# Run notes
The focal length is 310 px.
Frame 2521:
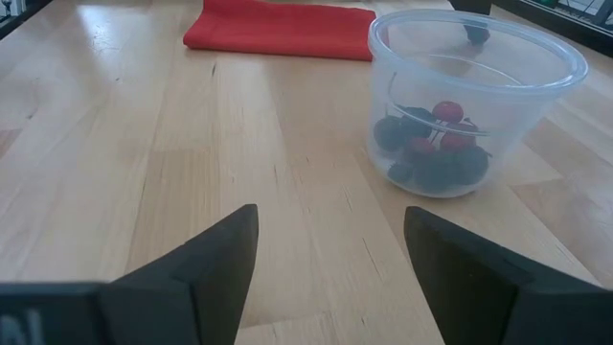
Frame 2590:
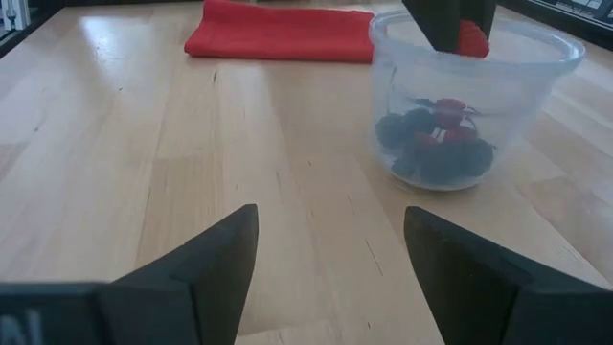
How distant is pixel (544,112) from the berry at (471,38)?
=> Approx. 152 mm.
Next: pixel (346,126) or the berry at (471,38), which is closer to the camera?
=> The berry at (471,38).
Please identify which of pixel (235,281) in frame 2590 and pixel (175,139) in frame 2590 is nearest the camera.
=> Pixel (235,281) in frame 2590.
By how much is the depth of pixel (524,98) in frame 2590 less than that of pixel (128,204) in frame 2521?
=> 40 mm.
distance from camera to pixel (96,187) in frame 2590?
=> Approx. 205 mm.
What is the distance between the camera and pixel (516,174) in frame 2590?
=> Approx. 221 mm.
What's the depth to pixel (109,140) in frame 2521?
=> Approx. 231 mm.
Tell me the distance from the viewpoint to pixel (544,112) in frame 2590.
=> Approx. 284 mm.
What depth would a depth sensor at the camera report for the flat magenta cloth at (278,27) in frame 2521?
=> Approx. 381 mm.
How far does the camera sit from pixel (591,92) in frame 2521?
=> Approx. 322 mm.
